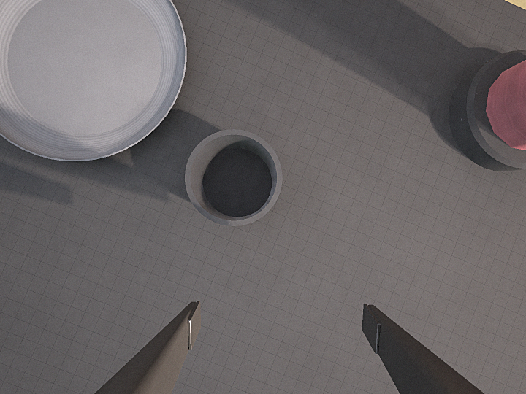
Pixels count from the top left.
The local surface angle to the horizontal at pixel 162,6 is 26 degrees.
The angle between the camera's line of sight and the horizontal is 87 degrees.
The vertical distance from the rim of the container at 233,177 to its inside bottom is 3.7 cm.
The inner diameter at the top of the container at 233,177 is 5.3 cm.
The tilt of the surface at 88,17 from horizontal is 0 degrees.
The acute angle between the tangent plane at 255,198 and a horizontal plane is 0 degrees.
